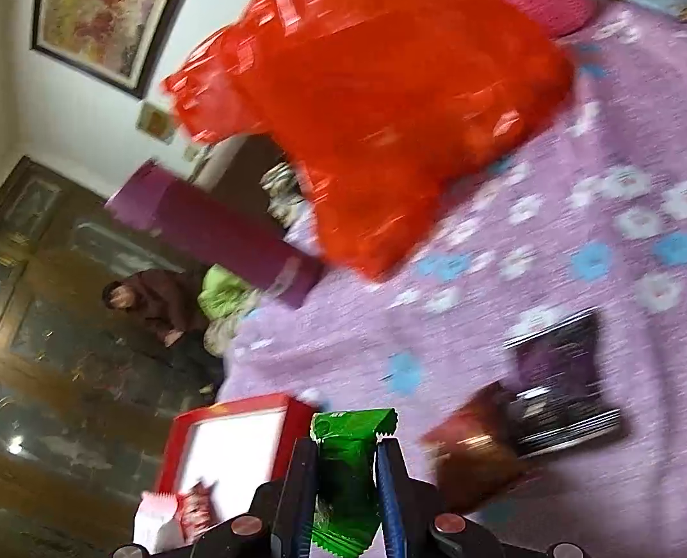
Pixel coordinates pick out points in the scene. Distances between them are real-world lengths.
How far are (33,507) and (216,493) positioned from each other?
9.936ft

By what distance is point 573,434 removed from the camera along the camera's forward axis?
0.376 feet

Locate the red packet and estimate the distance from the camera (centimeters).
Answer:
(474, 442), 12.2 centimeters

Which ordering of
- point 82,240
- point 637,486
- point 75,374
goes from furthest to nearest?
1. point 82,240
2. point 75,374
3. point 637,486

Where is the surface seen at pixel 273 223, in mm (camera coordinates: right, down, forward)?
(-262, -214, 1458)

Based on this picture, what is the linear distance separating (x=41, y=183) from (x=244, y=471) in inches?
142.15

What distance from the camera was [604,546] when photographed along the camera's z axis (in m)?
0.088

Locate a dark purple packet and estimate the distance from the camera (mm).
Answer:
(563, 381), 125 mm

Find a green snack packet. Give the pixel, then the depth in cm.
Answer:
[346, 477], 10.8 cm

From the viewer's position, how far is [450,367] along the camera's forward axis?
196mm

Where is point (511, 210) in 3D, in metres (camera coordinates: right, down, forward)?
(0.098, -0.043, 0.215)

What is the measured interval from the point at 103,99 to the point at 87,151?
26.22 inches

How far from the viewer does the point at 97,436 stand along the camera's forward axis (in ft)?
7.878

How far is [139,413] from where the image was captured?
2.669m

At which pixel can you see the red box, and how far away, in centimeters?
[230,445], 34.4 centimeters

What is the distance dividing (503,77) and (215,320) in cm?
226.5

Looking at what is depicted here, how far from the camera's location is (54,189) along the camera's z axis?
8.850ft

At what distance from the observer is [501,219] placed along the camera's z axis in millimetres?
219

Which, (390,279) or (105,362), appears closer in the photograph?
(390,279)

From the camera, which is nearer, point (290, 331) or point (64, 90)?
point (290, 331)

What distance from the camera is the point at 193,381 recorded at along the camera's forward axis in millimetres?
3004
